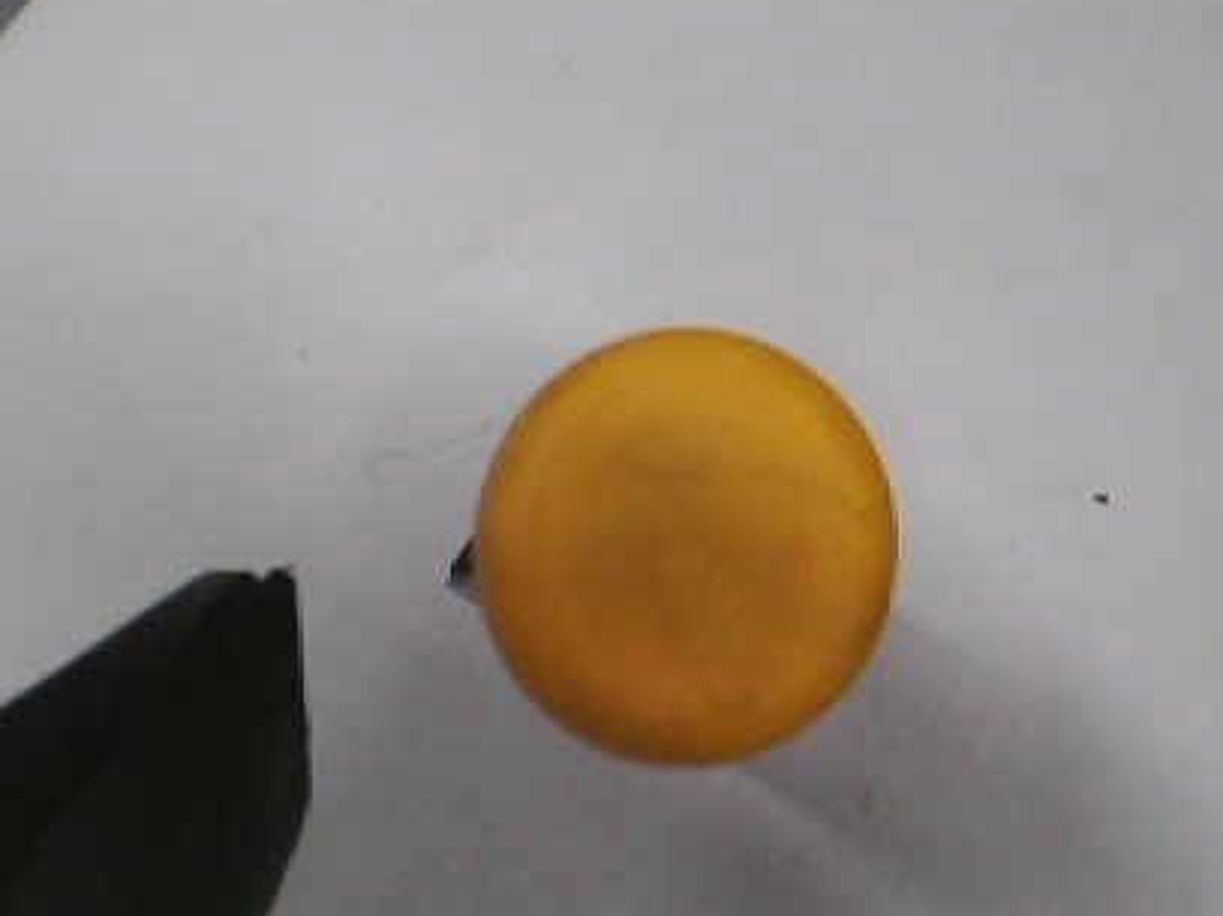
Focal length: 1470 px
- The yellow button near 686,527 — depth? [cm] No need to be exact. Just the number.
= 13
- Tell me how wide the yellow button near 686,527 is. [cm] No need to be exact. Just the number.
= 4
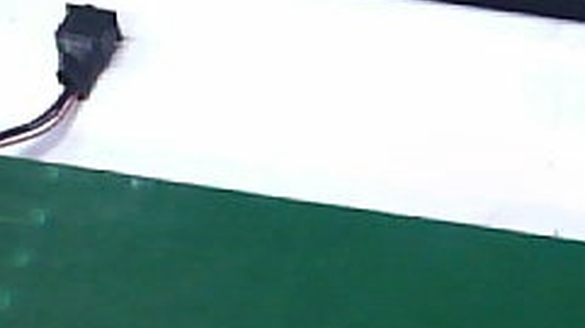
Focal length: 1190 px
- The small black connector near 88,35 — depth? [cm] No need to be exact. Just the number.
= 48
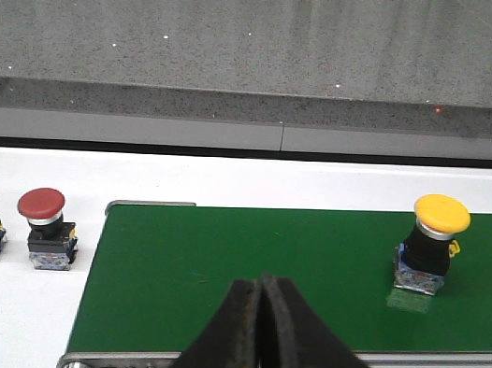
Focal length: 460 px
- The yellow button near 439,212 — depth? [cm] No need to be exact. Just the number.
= 33
